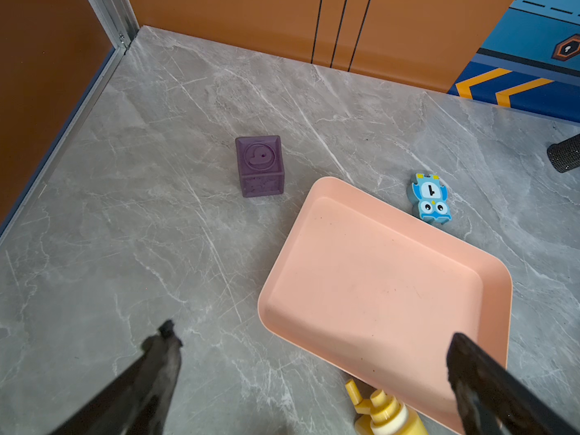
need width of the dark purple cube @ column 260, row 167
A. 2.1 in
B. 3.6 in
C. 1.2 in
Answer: A.
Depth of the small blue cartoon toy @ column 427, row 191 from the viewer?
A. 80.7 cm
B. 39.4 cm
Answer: B.
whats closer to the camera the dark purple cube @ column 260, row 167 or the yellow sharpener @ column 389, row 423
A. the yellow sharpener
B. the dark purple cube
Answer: A.
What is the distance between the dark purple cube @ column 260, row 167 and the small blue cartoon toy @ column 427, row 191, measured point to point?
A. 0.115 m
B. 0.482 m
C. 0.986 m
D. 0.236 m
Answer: D.
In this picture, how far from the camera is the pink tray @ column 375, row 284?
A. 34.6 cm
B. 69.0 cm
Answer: A.
